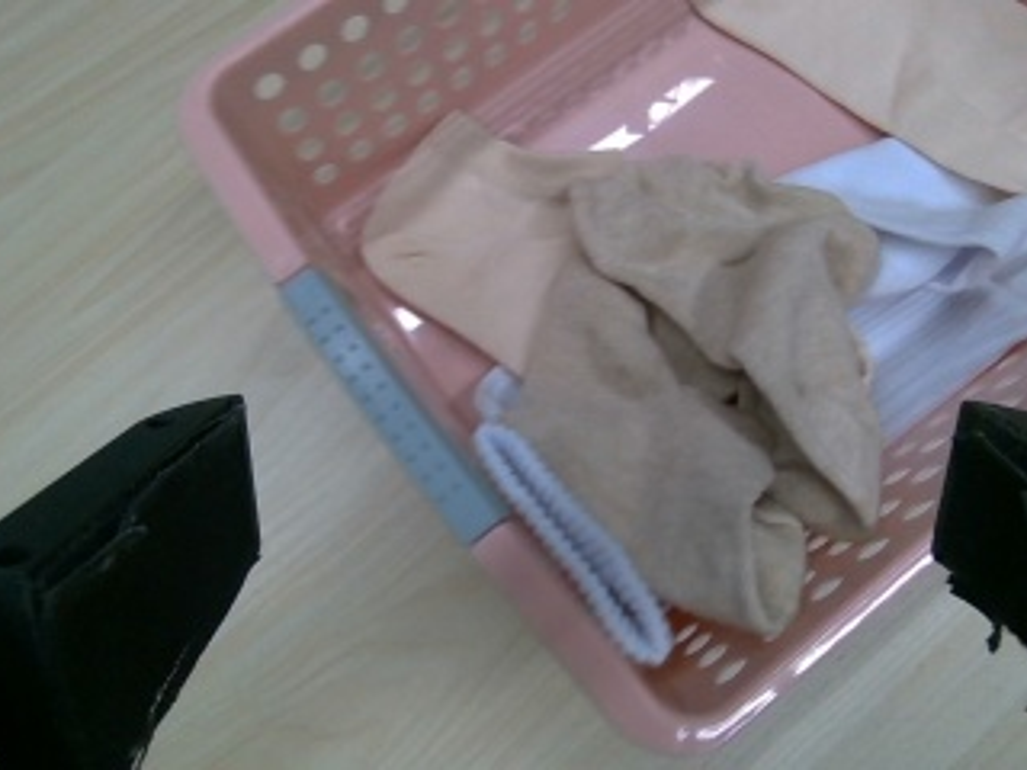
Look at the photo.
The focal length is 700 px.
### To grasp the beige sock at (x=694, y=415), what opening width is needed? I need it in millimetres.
109 millimeters

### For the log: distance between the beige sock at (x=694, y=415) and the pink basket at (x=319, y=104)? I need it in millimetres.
150 millimeters

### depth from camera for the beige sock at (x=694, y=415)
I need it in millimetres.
190 millimeters

